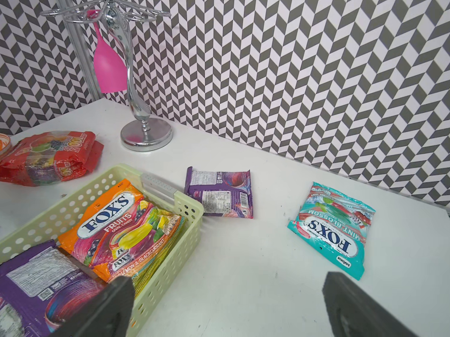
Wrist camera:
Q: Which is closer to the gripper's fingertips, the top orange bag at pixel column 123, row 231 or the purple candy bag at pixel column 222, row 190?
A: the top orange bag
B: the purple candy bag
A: A
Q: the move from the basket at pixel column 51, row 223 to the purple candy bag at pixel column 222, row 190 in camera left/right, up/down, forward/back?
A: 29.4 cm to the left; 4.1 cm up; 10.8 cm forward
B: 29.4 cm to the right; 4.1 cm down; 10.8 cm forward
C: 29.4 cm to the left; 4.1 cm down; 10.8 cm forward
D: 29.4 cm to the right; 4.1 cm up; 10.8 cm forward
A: D
